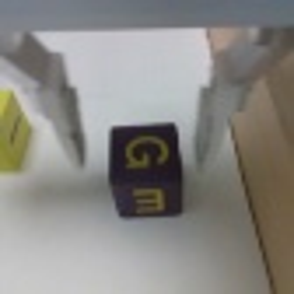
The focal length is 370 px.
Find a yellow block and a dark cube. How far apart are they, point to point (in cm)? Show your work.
Yellow block: pixel (12, 131), depth ≈ 21.6 cm
Dark cube: pixel (148, 169), depth ≈ 17.8 cm
Gap in the image plane ≈ 8.2 cm
Depth gap = 21.6 − 17.8 = 3.8 cm
Total distance = √(gap in the image plane² + depth gap²) = √(8.2² + 3.8²) = 9.0 cm
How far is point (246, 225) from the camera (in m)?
0.20
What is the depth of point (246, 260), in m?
0.19
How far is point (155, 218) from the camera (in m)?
0.20
